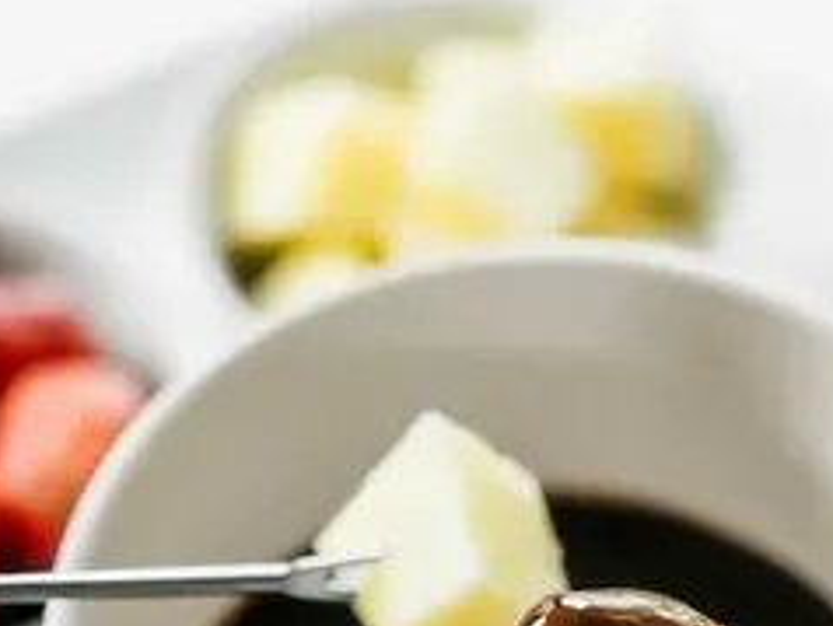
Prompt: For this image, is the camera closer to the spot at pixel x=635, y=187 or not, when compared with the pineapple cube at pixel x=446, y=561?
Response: No.

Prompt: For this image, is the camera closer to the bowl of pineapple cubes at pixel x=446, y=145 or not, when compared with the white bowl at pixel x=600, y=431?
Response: No.

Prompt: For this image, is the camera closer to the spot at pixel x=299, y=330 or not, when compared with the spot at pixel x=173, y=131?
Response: Yes.

